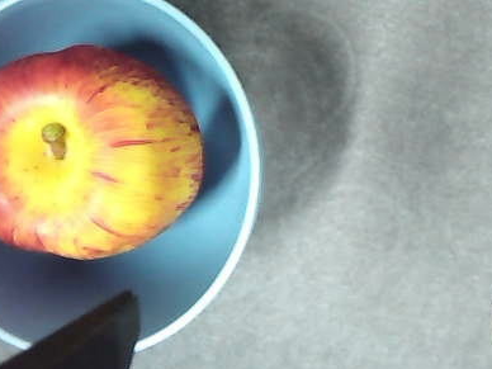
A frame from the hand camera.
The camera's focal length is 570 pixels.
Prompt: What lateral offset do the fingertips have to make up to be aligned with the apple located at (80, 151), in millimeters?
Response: Roughly 73 mm to the left for the apple located at (80, 151).

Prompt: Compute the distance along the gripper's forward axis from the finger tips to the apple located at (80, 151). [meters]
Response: Roughly 0.062 m.

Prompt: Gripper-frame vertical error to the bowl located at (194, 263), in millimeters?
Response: The up/down move of the end effector in its own frame that lines it up with the bowl located at (194, 263) is 34 mm down.

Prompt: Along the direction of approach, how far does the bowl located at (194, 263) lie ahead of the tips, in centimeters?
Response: Something like 7.7 cm.

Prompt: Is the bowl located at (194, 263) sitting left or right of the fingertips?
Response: Left for the bowl located at (194, 263).

